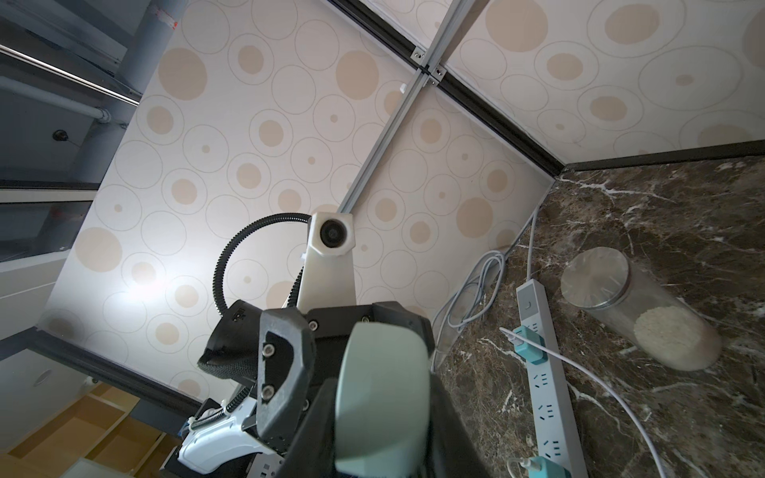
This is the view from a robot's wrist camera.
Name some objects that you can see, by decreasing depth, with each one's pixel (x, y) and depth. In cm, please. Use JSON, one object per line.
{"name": "white cable", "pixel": [484, 266], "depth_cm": 75.0}
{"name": "teal power plug", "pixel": [533, 355], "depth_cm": 41.6}
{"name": "white power strip", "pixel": [558, 441], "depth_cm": 35.0}
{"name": "clear glass jar", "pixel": [602, 282], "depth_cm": 27.5}

